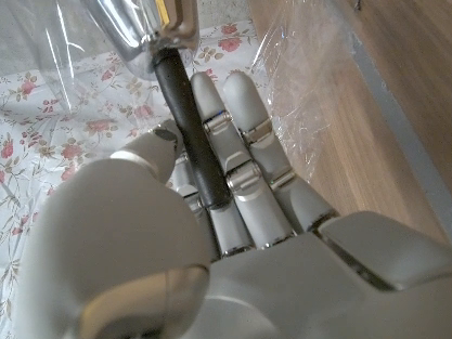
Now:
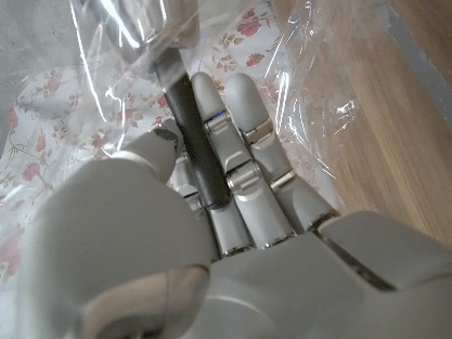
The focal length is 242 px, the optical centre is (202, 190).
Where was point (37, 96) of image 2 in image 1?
[9, 99]
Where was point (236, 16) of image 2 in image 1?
[218, 32]
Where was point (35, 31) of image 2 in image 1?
[11, 33]
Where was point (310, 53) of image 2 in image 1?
[286, 72]
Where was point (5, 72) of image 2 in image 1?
out of view
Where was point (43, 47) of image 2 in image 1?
[20, 48]
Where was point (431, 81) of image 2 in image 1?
[392, 114]
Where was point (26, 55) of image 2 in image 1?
[2, 56]
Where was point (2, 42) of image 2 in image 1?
out of view
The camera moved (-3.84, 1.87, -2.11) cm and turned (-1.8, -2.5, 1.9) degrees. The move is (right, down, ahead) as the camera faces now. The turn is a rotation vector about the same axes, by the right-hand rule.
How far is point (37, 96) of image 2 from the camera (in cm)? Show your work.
Same point in image 1: (9, 99)
Lens distortion: small, but non-square pixels can throw off triangulation
Depth ≈ 82.0 cm
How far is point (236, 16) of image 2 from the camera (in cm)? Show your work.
Same point in image 1: (218, 32)
Lens distortion: small, but non-square pixels can throw off triangulation
Depth ≈ 74.7 cm
